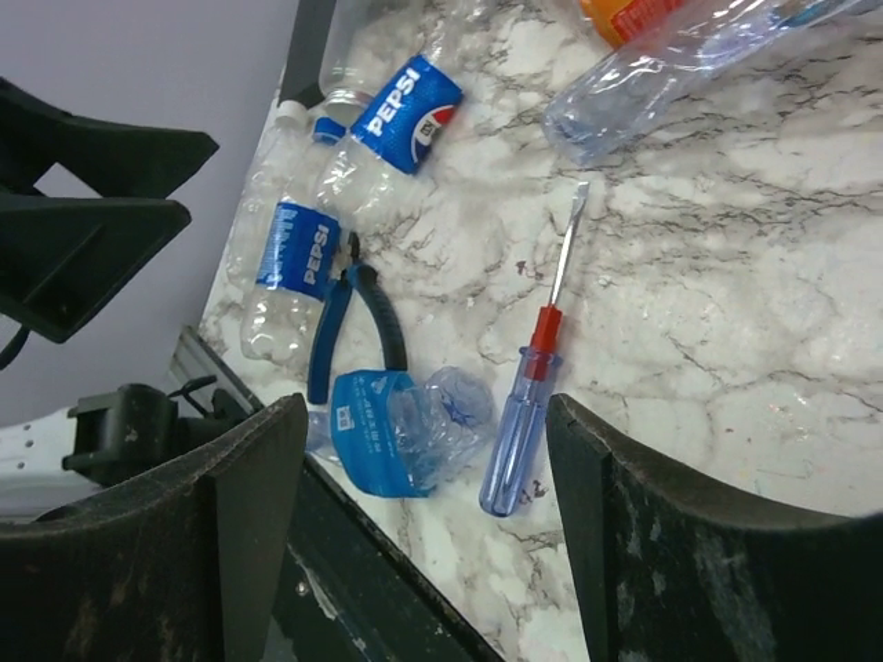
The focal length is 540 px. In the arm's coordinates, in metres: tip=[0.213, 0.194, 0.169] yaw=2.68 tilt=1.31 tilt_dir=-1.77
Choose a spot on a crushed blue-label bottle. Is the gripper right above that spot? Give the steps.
Crushed blue-label bottle: pixel (305, 235)
Where the gripper would land: (671, 451)
Error right in the picture ≈ -0.276 m
Error up in the picture ≈ 0.212 m
Picture right, in the arm's axes = (cos(yaw), sin(yaw)) = (cos(2.68), sin(2.68)) = (-0.895, 0.445)
Picture up, in the arm's axes = (-sin(yaw), cos(yaw)) = (-0.445, -0.895)
Move = error right · picture right + error up · picture up = -0.276 · (-0.895, 0.445) + 0.212 · (-0.445, -0.895) = (0.153, -0.313) m
Target = tip + move = (0.213, 0.194) + (0.153, -0.313) = (0.366, -0.119) m
Length of the move = √(0.153² + (-0.313)²) = 0.348 m
Lined up (within 0.02 m)? 0.348 ≥ 0.02, so no
